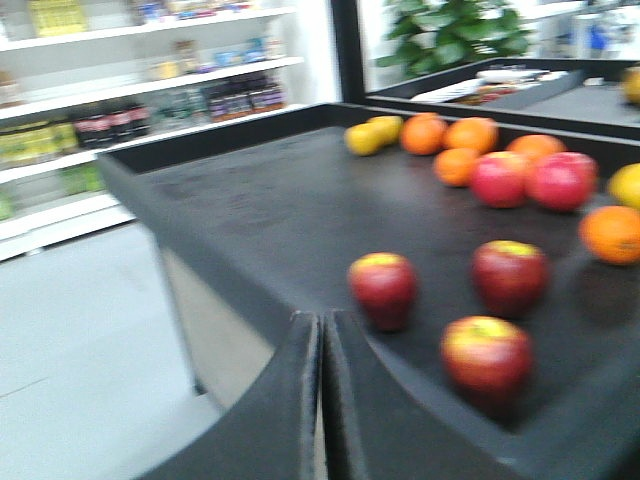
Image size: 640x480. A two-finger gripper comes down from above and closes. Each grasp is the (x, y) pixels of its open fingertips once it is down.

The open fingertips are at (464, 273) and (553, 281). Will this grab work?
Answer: Yes

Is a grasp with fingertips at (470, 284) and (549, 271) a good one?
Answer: Yes

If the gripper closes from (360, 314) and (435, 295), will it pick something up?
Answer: No

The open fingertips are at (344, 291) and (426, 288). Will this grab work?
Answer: Yes

